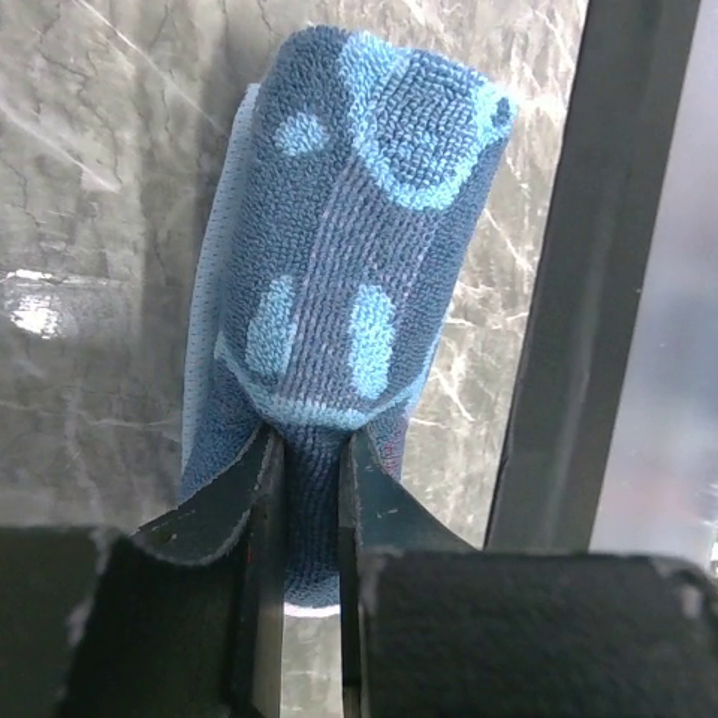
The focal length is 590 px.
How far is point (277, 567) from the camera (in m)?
0.104
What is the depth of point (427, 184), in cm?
11.2
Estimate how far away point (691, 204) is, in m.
0.386
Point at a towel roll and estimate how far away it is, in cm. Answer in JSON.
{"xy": [361, 226], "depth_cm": 11.3}
